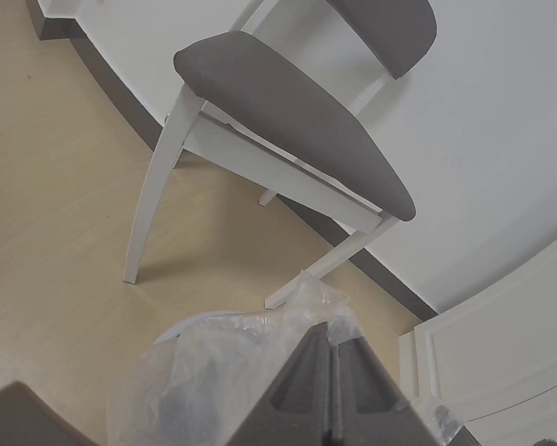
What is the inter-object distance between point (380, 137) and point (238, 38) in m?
0.544

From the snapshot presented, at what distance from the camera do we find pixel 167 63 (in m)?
0.511

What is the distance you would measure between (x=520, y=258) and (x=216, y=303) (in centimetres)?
117.2

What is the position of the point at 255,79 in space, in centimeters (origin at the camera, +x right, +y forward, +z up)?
(-2.9, 21.1, 14.4)

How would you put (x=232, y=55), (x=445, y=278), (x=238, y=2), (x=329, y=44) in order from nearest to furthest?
(x=232, y=55) < (x=238, y=2) < (x=329, y=44) < (x=445, y=278)

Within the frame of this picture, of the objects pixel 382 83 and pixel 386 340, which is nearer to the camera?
pixel 382 83

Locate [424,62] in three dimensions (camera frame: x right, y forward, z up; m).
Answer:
(0.414, 0.492, 0.484)

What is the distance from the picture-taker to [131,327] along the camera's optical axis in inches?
15.24

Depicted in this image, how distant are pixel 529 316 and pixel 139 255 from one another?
918 mm

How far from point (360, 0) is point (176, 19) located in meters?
0.451

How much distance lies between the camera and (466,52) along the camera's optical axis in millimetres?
419

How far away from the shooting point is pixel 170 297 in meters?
0.468

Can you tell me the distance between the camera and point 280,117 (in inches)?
7.66

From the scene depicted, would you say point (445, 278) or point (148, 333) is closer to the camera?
point (148, 333)

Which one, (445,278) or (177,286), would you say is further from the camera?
(445,278)

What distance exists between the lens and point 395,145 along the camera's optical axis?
655 millimetres

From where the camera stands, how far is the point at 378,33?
385 millimetres

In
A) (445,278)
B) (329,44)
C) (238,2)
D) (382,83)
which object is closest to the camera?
(238,2)

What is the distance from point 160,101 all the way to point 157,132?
0.291 ft

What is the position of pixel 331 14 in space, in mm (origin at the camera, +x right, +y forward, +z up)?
(128, 519, 632)

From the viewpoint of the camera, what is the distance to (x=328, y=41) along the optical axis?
1.859 ft

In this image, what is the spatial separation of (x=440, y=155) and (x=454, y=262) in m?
0.476

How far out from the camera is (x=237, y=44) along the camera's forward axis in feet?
0.864
